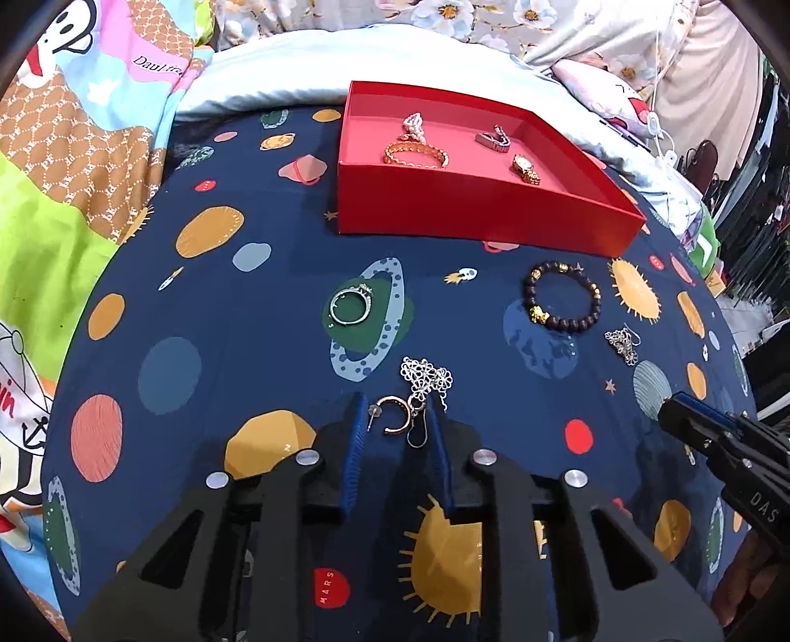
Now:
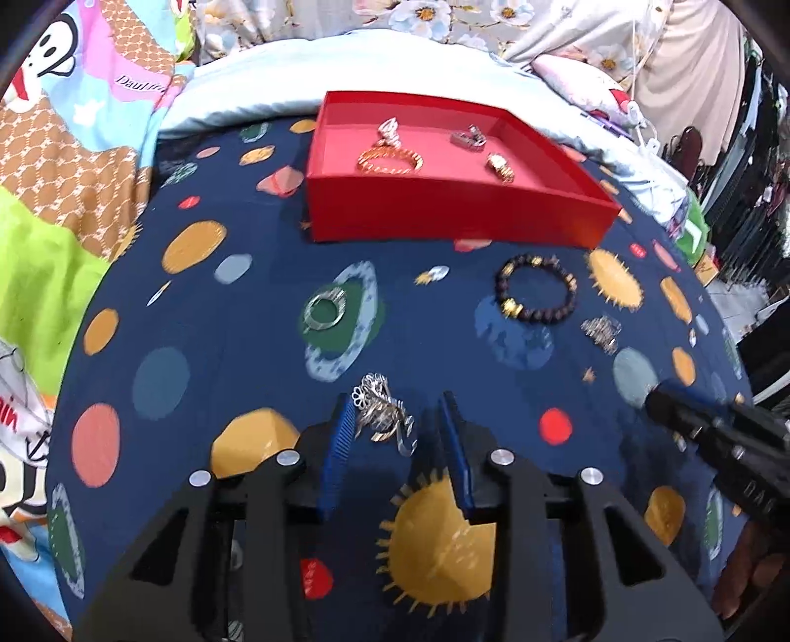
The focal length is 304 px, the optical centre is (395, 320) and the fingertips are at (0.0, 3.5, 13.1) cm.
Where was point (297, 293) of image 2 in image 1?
[321, 286]
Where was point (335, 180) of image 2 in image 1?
[369, 170]
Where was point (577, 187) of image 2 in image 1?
[601, 195]
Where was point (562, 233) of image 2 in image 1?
[586, 240]
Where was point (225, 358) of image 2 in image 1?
[240, 352]
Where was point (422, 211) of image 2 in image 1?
[453, 209]
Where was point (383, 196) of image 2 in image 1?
[413, 190]
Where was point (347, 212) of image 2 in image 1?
[378, 204]
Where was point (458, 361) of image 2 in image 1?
[487, 366]
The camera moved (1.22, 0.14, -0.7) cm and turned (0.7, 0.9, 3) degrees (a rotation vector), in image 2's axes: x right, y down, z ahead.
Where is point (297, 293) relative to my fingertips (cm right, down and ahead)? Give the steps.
In image 1: (321, 286)
Lens distortion: too large to triangulate
Depth ≈ 16.5 cm
Right of the camera ≈ -5.5 cm
Down from the camera ≈ -1.5 cm
Offset = (right, down, depth) - fingertips = (-5.5, -1.5, 16.5) - (0.0, 3.5, 13.1) = (-5.5, -5.0, 3.4) cm
Would the fingertips close on that exact spot? no
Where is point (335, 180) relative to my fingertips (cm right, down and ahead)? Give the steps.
In image 1: (369, 170)
Lens distortion: too large to triangulate
Depth ≈ 15.1 cm
Right of the camera ≈ -3.2 cm
Down from the camera ≈ -7.6 cm
Offset = (right, down, depth) - fingertips = (-3.2, -7.6, 15.1) - (0.0, 3.5, 13.1) = (-3.2, -11.1, 2.0) cm
Would the fingertips close on that exact spot? no
